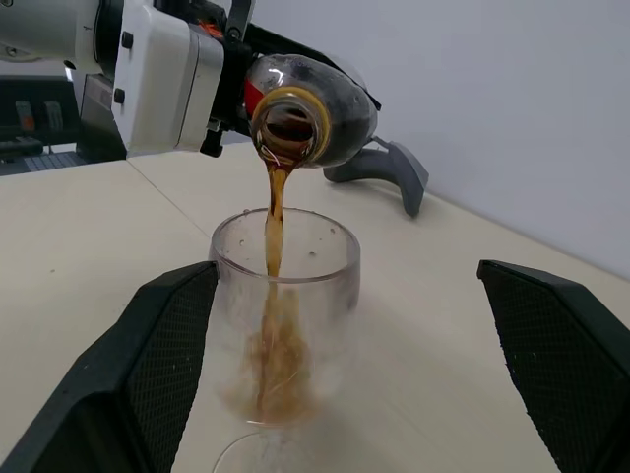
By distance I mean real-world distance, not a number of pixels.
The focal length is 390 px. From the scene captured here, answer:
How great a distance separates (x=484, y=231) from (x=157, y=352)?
584 mm

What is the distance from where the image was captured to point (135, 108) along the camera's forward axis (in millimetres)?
143

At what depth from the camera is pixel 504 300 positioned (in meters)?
0.09

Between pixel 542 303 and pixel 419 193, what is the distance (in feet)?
1.63

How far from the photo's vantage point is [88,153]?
2.987ft

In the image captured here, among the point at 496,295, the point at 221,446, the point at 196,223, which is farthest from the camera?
the point at 196,223

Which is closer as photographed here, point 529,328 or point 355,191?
point 529,328

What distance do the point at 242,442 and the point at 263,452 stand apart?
0.61 inches

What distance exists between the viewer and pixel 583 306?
2.73 inches

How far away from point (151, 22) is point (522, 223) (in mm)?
585

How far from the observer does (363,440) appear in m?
0.27

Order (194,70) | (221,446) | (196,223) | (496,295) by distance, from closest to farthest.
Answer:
(496,295) < (194,70) < (221,446) < (196,223)

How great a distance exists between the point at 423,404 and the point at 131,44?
0.30 meters

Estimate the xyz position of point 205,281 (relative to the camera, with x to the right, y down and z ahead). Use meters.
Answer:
(-0.025, 0.011, 0.091)

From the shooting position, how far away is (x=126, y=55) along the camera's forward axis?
0.491ft

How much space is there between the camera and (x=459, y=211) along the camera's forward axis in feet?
2.03

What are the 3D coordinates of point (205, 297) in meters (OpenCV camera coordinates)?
(-0.025, 0.014, 0.091)

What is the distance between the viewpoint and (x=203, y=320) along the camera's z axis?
90mm

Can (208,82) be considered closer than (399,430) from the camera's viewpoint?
Yes

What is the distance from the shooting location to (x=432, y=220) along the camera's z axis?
58.0 centimetres

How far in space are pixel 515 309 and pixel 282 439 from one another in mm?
226

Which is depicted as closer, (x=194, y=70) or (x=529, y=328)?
(x=529, y=328)

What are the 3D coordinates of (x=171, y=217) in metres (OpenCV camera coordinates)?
(-0.180, -0.025, 0.498)
